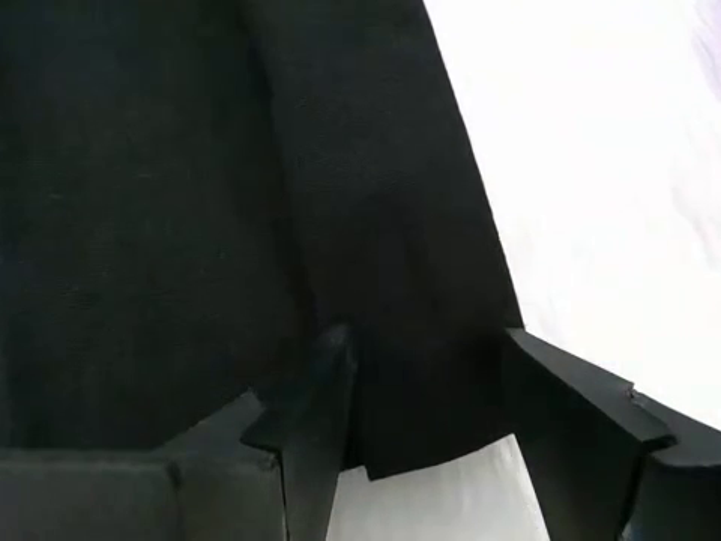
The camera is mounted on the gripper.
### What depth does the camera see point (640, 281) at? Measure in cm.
The camera is 13.2 centimeters from point (640, 281).

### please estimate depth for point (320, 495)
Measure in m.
0.079 meters, roughly.

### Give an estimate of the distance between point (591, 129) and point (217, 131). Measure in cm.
My estimate is 10.7 centimeters.

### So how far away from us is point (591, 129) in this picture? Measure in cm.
I'd say 14.2 centimeters.

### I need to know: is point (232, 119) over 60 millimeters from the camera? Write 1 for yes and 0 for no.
1

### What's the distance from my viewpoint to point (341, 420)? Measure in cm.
Maybe 9.3 centimeters.

